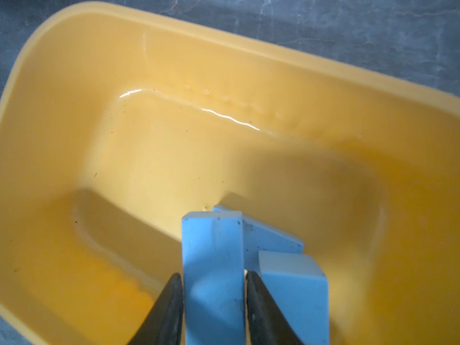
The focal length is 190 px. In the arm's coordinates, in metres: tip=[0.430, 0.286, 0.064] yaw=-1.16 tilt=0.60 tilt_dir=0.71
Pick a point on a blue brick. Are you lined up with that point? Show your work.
Blue brick: at (212, 245)
Spot straight below the gripper: (214, 281)
Offset right in the image ≈ 0.001 m
Offset up in the image ≈ 0.019 m
Image right, in the arm's axes = (cos(yaw), sin(yaw)) = (cos(-1.16), sin(-1.16)) = (0.399, -0.917)
Image up, in the arm's axes = (-sin(yaw), cos(yaw)) = (0.917, 0.399)
Move = offset right * image right + offset up * image up = 0.001 * (0.399, -0.917) + 0.019 * (0.917, 0.399) = (0.018, 0.007) m
Target = tip + move = (0.430, 0.286) + (0.018, 0.007) = (0.448, 0.293) m
Distance to move = sqrt(0.018^2 + 0.007^2) = 0.019 m
Lined up (within 0.02 m)? 0.019 < 0.02, so yes
